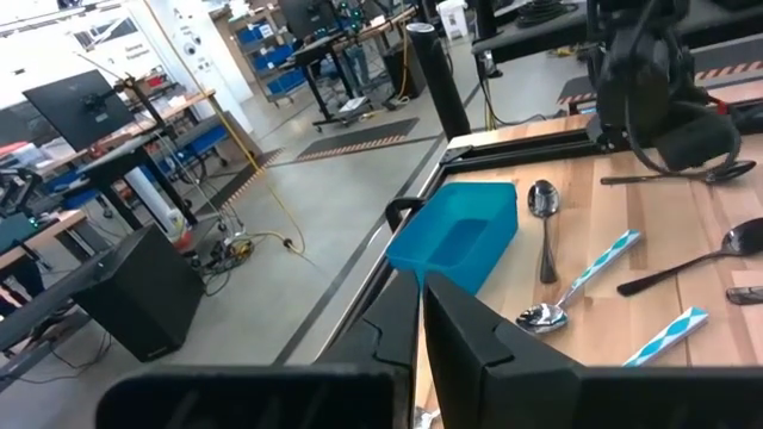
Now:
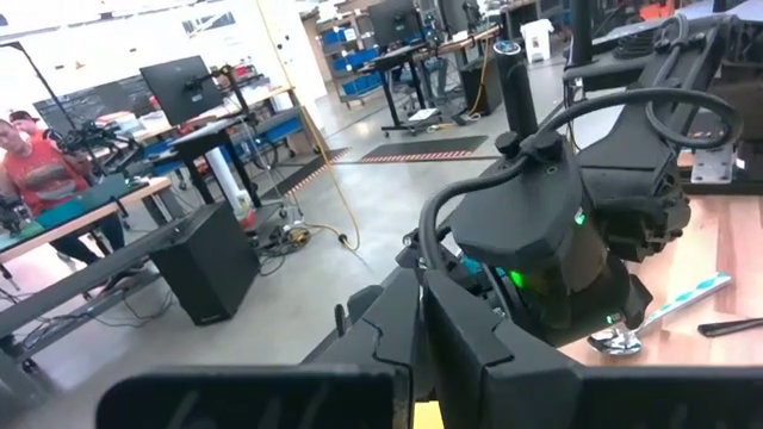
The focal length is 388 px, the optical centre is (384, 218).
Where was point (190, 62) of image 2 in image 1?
[85, 79]
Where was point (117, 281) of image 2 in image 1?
[44, 331]
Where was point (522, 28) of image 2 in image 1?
[438, 6]
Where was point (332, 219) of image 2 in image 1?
[274, 225]
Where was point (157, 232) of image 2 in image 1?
[80, 271]
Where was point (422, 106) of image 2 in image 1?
[351, 96]
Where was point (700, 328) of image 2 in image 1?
[618, 289]
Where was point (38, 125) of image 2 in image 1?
out of view
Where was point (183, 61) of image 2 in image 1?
[76, 78]
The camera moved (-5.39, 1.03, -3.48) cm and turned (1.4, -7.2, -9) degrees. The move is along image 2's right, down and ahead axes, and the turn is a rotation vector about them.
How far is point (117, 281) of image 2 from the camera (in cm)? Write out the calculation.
Match in image 1: (44, 331)
Lens distortion: small
Corrected for the turn = (44, 331) rotated by (-1.4, 7.2, 9) degrees = (108, 284)
Parallax in x = 108 - 117 = -9 px, too small to triangulate
Depth: about 283.5 cm
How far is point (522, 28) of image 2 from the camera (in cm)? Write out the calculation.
Match in image 1: (438, 6)
Lens distortion: small
Corrected for the turn = (438, 6) rotated by (-1.4, 7.2, 9) degrees = (520, 27)
Parallax in x = 520 - 522 = -2 px, too small to triangulate
Depth: about 548.0 cm
